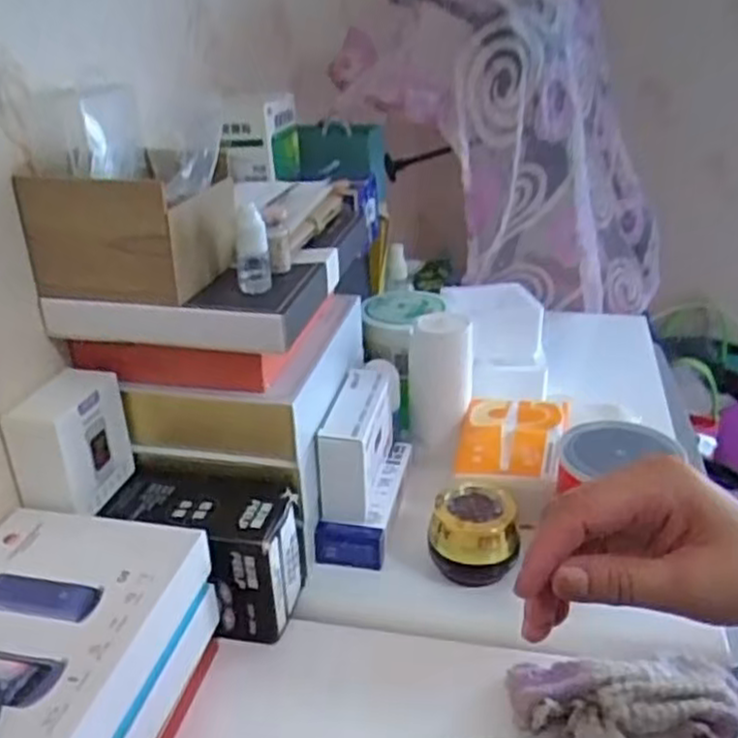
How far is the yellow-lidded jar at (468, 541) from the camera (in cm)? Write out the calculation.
Edge pixels: (472, 482), (472, 587)
Physical size ≈ 7.8 cm
Size in pixels = 587 − 482 = 105 px
Focal length ≈ 770 px
Depth = focal length × physical size ÷ size in pixels = 770 × 7.8 ÷ 105 = 57.2 cm
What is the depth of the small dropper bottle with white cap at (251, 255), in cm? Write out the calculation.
Edge pixels: (248, 203), (256, 295)
Physical size ≈ 6.1 cm
Size in pixels = √((256 − 248)² + (295 − 203)²) = 92 px
Depth = focal length × physical size ÷ size in pixels = 770 × 6.1 ÷ 92 = 51.1 cm
